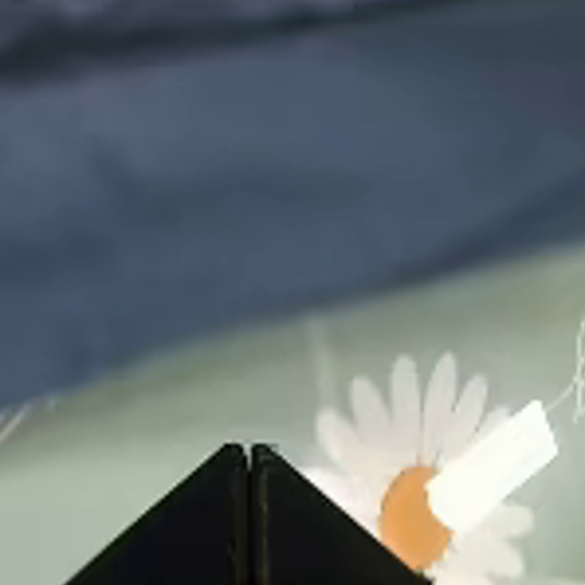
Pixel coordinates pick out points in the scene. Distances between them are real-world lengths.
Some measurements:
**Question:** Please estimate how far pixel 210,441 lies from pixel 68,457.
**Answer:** 4.9 centimetres

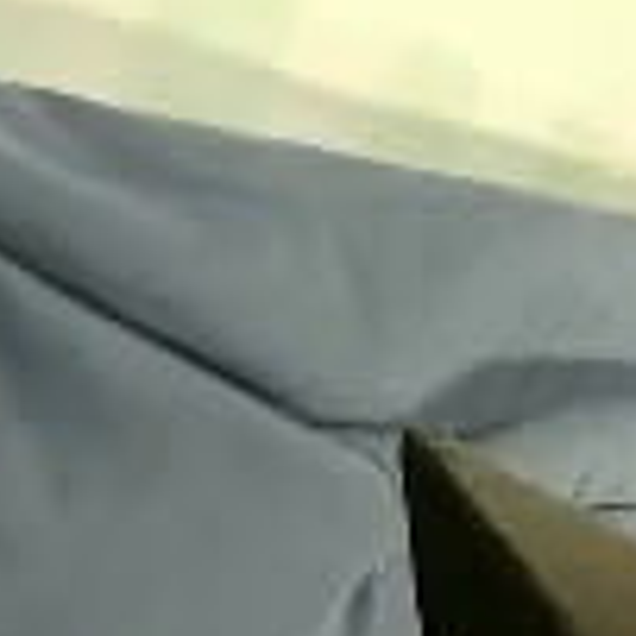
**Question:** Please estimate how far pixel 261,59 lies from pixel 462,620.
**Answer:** 19.8 centimetres

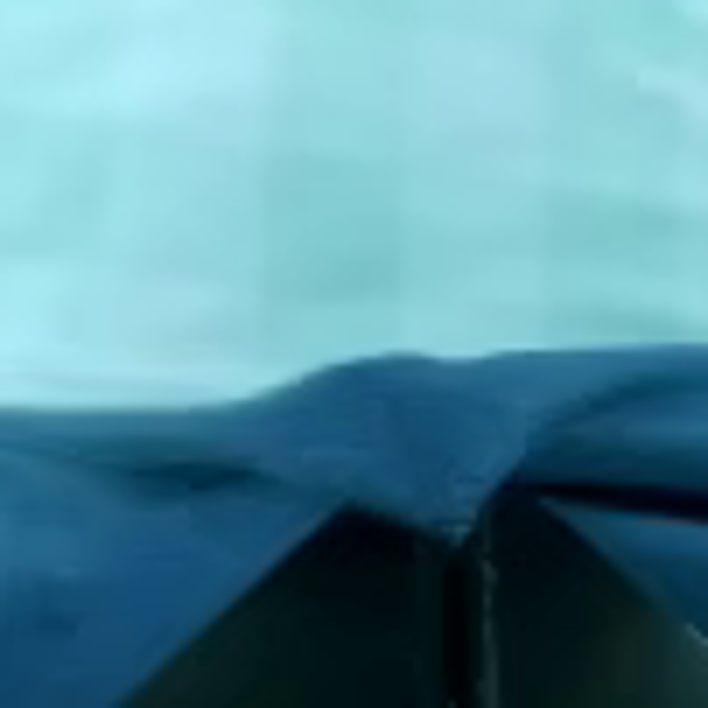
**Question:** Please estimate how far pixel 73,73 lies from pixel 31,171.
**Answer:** 2.8 centimetres

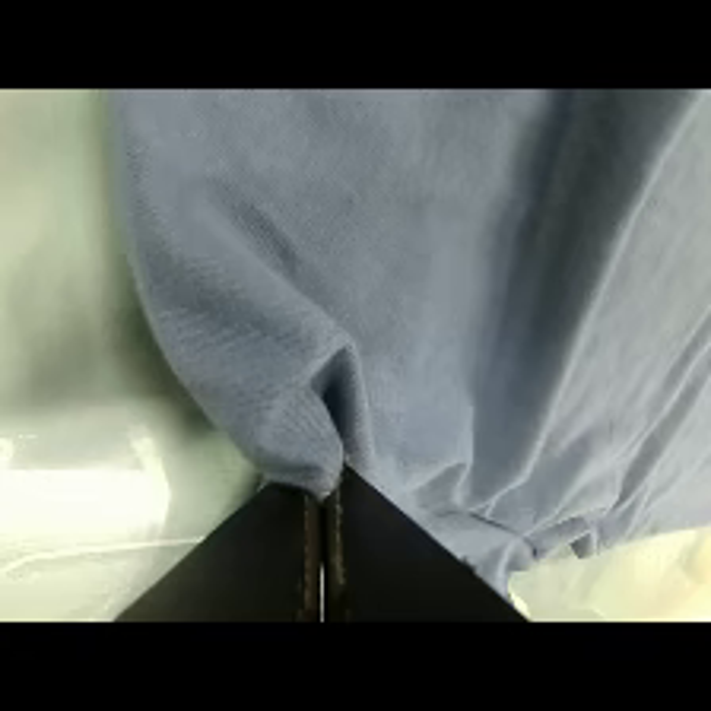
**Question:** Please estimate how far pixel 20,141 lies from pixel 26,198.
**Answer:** 0.9 centimetres

